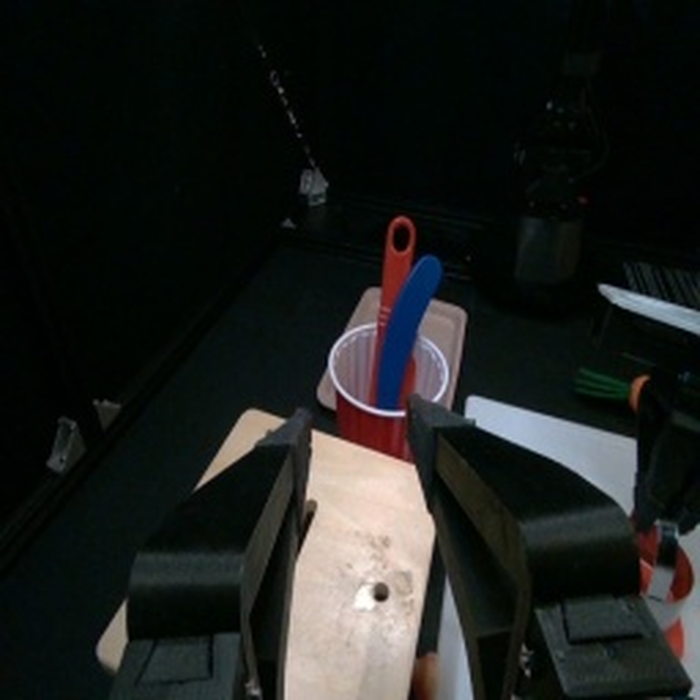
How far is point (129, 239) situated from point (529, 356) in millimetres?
506

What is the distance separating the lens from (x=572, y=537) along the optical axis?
0.237ft

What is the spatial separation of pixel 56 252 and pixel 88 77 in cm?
13.3

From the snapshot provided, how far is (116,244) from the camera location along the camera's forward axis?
0.474 meters

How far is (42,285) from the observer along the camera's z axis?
1.284 feet

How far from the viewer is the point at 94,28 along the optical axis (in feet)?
1.356

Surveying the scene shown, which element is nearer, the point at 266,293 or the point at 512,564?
the point at 512,564

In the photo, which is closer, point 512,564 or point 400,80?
point 512,564

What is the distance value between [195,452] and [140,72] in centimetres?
32.3

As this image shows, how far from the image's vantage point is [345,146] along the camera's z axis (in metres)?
0.871

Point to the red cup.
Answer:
(373, 408)

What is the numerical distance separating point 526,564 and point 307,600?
17.4 cm

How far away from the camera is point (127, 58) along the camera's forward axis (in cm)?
45.3

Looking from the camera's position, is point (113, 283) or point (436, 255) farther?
point (436, 255)

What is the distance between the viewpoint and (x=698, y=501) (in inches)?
11.21

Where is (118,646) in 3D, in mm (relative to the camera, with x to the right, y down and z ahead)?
(-116, 112, 212)

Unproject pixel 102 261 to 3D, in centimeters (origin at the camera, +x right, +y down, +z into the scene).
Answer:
(-26.9, -7.3, 46.1)

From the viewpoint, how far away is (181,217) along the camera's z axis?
565 mm
